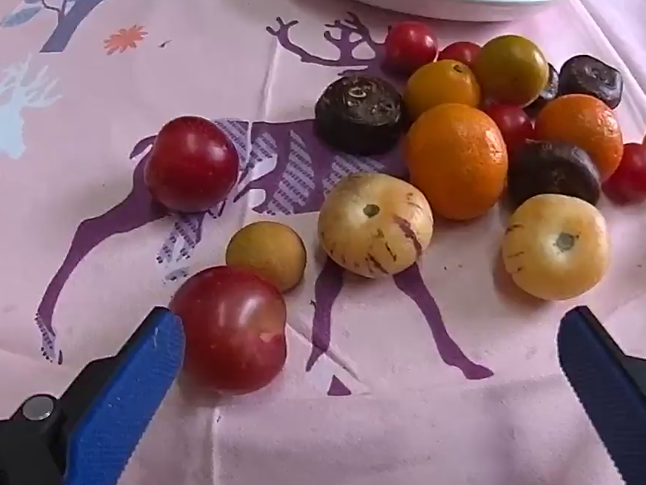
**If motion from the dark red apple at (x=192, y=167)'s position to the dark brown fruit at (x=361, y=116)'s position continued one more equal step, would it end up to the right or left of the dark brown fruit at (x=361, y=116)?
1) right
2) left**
1) right

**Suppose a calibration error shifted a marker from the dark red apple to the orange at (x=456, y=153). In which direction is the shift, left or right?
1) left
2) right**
2) right

